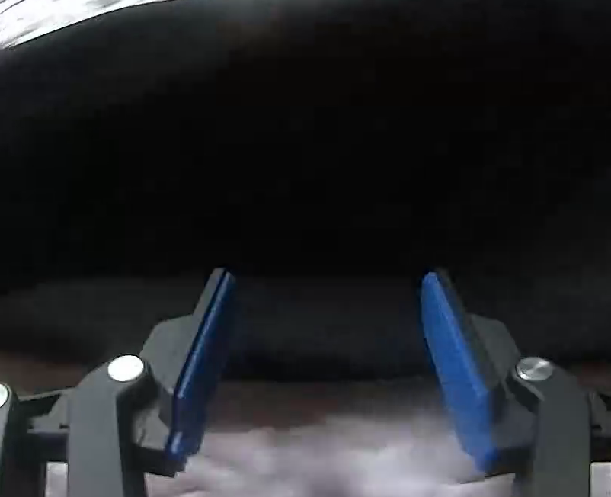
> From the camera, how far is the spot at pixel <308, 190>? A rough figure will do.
14 centimetres.
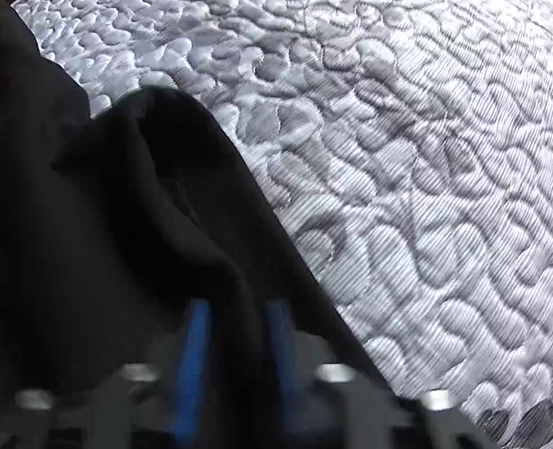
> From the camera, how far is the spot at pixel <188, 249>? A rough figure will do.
13 centimetres.
